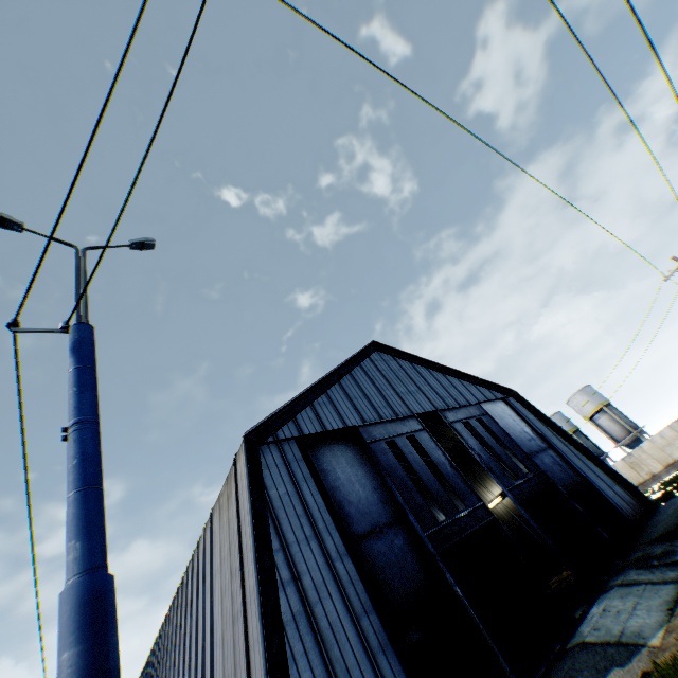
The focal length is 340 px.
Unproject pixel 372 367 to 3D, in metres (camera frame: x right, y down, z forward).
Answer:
(2.17, 1.83, 22.06)

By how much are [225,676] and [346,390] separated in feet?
39.6

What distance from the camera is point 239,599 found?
35.7 feet

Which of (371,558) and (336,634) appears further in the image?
(371,558)

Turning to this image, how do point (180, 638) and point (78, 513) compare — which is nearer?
point (78, 513)

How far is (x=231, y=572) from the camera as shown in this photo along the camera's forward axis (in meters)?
12.1

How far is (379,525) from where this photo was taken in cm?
1372

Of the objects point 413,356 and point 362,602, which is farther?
point 413,356

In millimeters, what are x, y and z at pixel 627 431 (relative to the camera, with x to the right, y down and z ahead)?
(37469, 12031, 44000)

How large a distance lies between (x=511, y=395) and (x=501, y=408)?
2.90 m

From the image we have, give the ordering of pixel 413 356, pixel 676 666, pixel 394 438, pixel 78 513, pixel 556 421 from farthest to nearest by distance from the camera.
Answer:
1. pixel 556 421
2. pixel 413 356
3. pixel 394 438
4. pixel 676 666
5. pixel 78 513

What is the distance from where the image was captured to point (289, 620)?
9.59 meters

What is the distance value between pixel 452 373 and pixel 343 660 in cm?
1994

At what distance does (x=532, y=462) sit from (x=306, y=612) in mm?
16891

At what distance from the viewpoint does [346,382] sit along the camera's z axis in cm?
1953

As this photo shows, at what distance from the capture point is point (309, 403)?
1673 cm

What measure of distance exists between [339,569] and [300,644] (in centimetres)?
236

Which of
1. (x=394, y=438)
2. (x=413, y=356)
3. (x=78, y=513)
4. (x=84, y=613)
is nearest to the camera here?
(x=84, y=613)

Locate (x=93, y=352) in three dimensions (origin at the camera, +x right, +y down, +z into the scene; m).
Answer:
(-2.61, 0.14, 3.60)

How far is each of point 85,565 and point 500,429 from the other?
78.8 ft

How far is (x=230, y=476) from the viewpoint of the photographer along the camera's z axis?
14.3m

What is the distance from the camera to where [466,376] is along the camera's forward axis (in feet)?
87.3

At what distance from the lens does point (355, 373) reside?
67.8 ft
